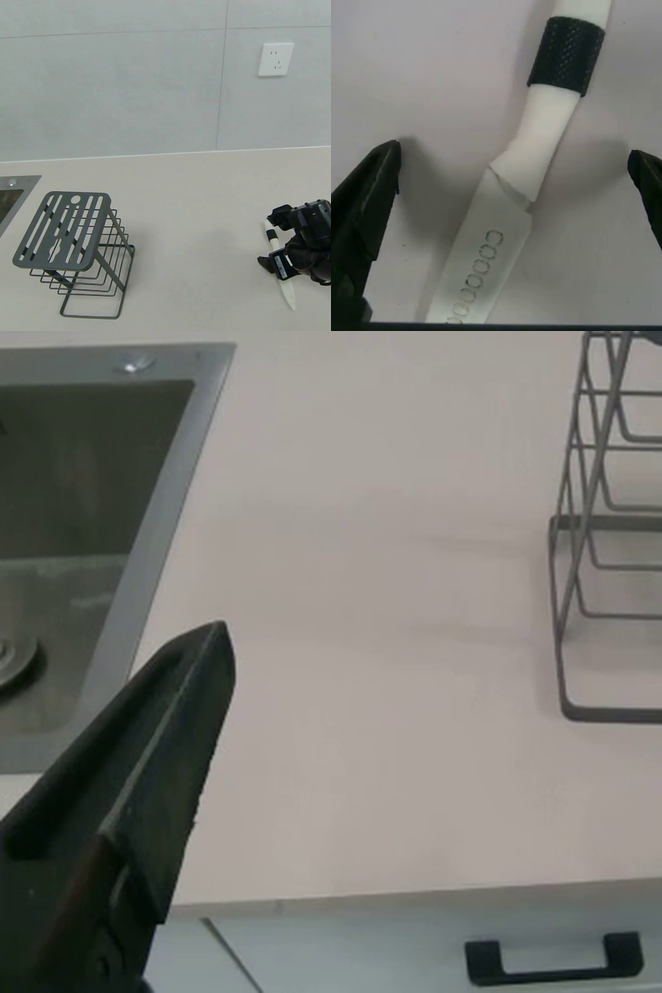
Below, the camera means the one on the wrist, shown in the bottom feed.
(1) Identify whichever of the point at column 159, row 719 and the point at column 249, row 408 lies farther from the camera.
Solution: point at column 249, row 408
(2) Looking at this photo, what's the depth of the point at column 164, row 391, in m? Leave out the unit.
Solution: 0.585
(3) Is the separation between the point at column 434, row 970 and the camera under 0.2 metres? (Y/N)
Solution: N
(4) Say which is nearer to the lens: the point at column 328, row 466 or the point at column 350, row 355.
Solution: point at column 328, row 466
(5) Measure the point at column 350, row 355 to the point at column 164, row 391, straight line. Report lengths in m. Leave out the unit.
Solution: 0.152
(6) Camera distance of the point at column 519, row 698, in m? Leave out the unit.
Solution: 0.322
